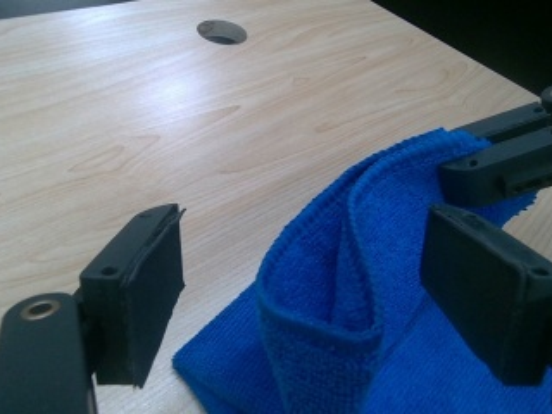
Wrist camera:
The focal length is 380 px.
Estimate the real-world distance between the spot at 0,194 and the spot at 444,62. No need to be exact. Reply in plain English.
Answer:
A string stretched from the spot at 0,194 to the spot at 444,62 would measure 0.43 m.
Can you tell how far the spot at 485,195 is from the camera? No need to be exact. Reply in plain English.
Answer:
Relative to the camera, the spot at 485,195 sits at a depth of 0.14 m.
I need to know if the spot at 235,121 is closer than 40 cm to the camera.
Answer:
yes
